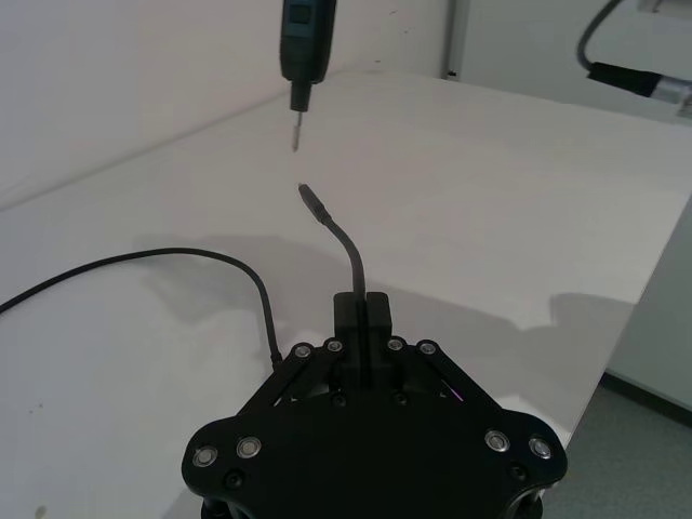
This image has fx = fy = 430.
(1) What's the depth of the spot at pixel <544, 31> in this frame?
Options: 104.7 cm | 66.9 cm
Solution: 66.9 cm
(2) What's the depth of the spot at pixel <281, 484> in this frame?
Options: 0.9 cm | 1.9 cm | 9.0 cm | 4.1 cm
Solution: 9.0 cm
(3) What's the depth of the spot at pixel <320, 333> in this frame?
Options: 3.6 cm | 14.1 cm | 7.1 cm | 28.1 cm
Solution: 28.1 cm
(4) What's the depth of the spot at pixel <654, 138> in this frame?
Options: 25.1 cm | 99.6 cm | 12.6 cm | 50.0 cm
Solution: 50.0 cm
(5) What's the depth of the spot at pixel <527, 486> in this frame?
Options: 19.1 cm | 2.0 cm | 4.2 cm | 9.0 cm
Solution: 9.0 cm
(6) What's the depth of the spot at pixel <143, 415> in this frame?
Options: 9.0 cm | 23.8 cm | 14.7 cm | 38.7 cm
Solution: 23.8 cm
